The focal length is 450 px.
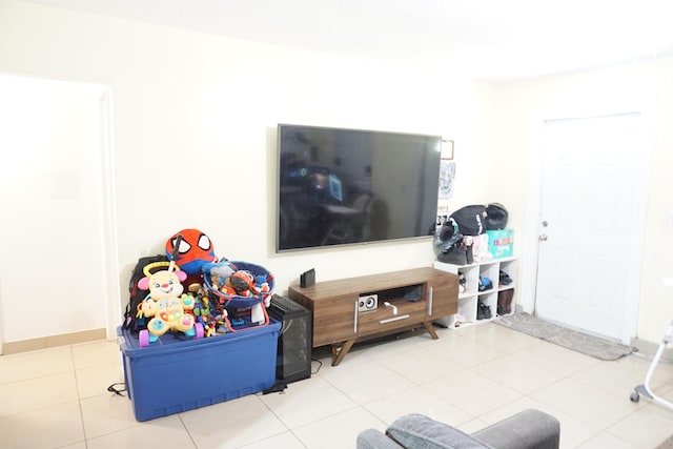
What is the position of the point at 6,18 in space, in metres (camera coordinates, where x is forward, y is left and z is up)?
(2.46, 1.81, 1.13)

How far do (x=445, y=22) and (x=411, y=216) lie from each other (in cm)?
172

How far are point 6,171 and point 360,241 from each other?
268 cm

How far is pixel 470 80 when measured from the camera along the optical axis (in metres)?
4.30

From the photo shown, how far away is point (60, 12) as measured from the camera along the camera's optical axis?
101 inches

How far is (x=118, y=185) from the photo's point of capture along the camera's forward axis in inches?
111

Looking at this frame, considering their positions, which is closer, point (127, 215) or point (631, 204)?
point (127, 215)

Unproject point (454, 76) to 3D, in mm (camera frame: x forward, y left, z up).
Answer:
(4113, -1086, 1361)

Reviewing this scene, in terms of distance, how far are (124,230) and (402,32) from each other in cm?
219

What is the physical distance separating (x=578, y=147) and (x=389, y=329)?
237cm

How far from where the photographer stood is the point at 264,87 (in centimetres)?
323

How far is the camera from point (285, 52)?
3295 millimetres

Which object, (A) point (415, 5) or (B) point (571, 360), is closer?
(A) point (415, 5)

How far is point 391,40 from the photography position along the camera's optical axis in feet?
10.1

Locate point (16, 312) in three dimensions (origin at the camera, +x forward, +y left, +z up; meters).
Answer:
(3.37, 2.40, -0.66)

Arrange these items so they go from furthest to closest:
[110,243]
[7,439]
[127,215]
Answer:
[110,243] > [127,215] > [7,439]

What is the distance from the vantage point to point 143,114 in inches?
112

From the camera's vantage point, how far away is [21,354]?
334 centimetres

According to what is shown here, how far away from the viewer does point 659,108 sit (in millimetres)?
3439

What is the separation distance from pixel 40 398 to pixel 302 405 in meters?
1.60

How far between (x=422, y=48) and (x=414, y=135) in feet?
2.55

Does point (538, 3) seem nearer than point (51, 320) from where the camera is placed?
Yes

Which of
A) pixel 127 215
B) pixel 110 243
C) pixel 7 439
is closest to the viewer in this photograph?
pixel 7 439
